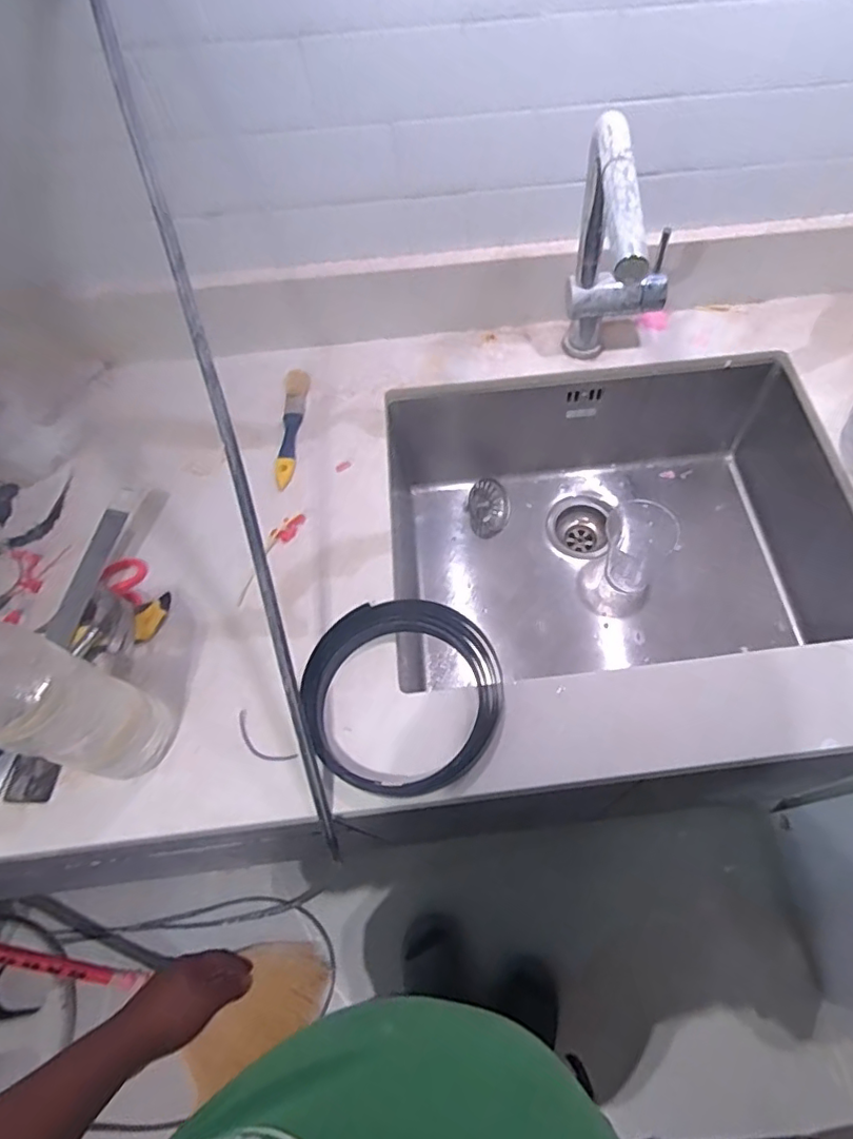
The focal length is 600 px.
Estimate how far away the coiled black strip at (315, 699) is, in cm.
58.5
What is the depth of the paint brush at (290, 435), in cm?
75.8
